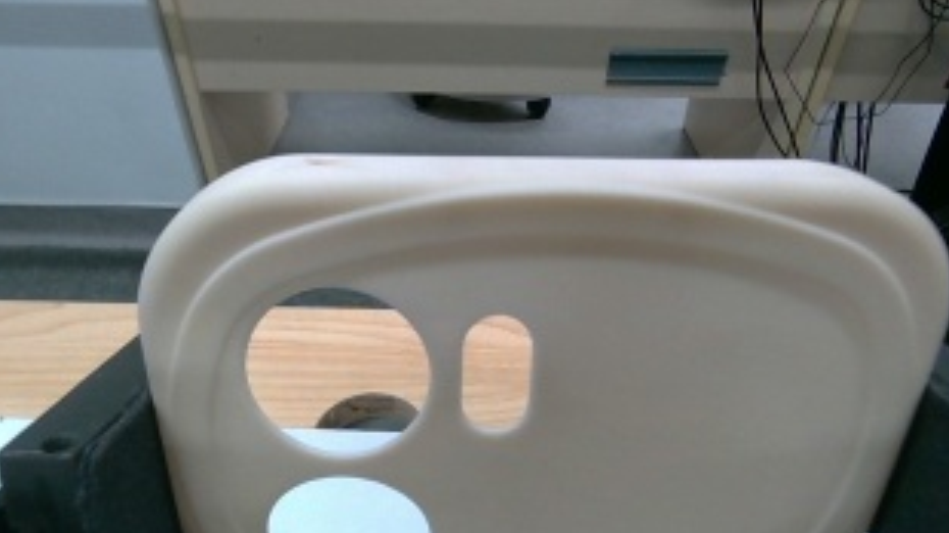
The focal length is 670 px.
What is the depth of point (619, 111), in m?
1.96
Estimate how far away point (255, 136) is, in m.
1.64
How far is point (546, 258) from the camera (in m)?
0.06
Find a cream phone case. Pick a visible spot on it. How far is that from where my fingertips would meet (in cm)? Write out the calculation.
Where the fingertips would meet: pixel (512, 335), depth ≈ 11.2 cm
Cream phone case: pixel (610, 390), depth ≈ 6.9 cm
Forward = object depth - fingertip depth = 6.9 - 11.2 = -4.3 cm
Right of the fingertips ≈ 0.7 cm
Down from the fingertips ≈ 0.3 cm
Straight-line distance = √(forward² + right² + down²) = √((-4.3)² + 0.7² + 0.3²) = 4.4 cm
